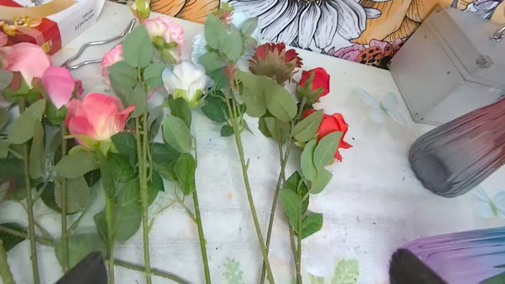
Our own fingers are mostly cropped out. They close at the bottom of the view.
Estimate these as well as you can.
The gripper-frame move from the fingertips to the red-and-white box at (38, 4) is 0.284 meters left, 0.026 meters up and 0.339 meters forward.
